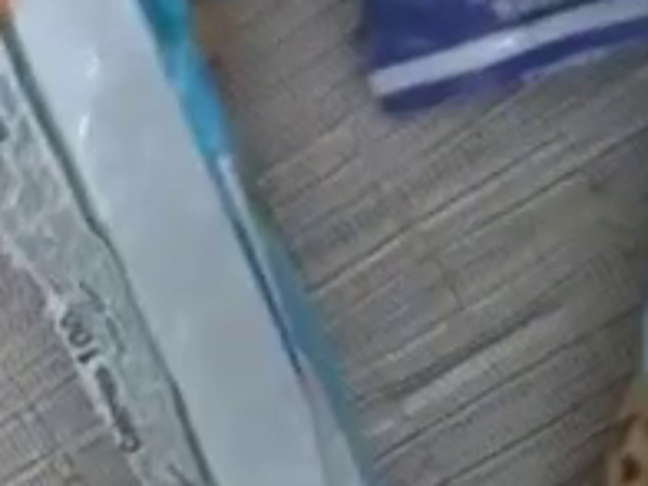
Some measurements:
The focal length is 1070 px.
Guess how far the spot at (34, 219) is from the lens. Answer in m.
0.125

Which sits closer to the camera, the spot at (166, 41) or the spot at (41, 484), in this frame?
spot at (166, 41)

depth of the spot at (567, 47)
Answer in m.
0.131

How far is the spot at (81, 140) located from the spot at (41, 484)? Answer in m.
0.052

